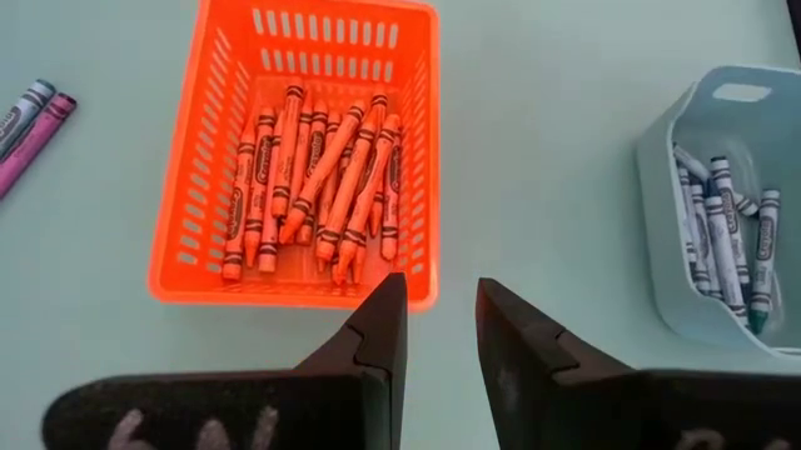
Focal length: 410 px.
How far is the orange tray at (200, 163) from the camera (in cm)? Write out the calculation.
Physical span ≈ 11.3 cm
Edges: (171, 147), (439, 157)
Span in the image = √((439 − 171)² + (157 − 147)²) = 268 px
Depth = focal length × physical span / span in the image = 410 × 11.3 / 268 = 17.3 cm
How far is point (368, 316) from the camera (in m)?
0.078
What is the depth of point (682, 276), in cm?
21.2
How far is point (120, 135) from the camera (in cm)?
22.1
